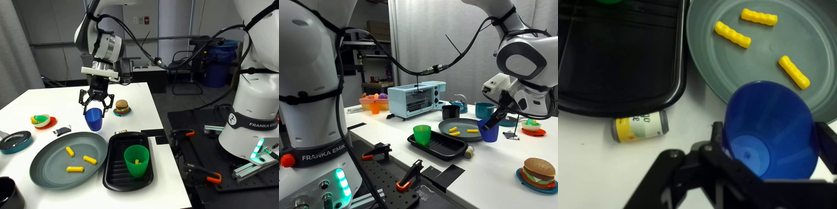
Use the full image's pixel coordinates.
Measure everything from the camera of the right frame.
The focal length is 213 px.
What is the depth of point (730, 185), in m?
0.09
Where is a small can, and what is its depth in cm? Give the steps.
Position in the image: (640, 126)
Endpoints: (637, 115), (641, 139)
Size in pixels = √((641 − 637)² + (139 − 115)²) = 24 px
Actual size ≈ 2.4 cm
Distance from the camera = focal length × actual size / size in pixels = 213 × 2.4 / 24 = 21.3 cm
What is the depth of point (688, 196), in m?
0.23
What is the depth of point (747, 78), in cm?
28.3
